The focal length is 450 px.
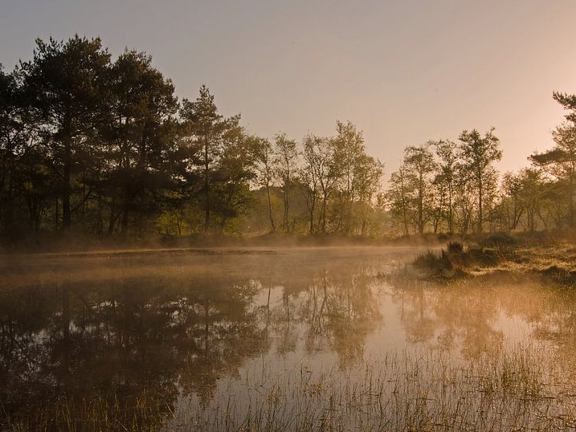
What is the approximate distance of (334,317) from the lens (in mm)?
12367

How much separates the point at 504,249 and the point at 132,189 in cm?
2670

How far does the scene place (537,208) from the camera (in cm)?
6510

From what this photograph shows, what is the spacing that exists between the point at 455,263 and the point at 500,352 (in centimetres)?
1338

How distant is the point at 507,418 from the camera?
5784mm

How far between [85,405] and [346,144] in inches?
2131

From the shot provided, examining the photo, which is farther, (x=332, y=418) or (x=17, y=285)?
(x=17, y=285)

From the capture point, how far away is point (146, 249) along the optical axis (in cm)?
3428

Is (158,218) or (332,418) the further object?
(158,218)

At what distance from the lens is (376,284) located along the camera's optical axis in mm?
18605

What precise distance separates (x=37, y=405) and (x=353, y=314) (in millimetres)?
8465

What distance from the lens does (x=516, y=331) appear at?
10.2 meters

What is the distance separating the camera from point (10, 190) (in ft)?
109

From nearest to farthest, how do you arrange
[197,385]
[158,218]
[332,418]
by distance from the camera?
[332,418], [197,385], [158,218]

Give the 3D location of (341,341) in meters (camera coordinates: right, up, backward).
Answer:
(1.15, -2.68, -9.73)

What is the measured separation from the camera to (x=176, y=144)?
125ft

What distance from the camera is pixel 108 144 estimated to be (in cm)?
3447

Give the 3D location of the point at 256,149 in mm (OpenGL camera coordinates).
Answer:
(-3966, 8352, -57086)

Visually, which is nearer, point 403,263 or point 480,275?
point 480,275

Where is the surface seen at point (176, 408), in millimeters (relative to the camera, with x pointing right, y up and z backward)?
(-1525, -2626, -6150)

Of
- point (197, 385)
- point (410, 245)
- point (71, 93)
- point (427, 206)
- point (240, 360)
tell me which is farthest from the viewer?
point (427, 206)

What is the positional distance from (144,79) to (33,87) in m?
8.44

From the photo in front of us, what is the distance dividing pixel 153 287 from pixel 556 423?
14.1 meters
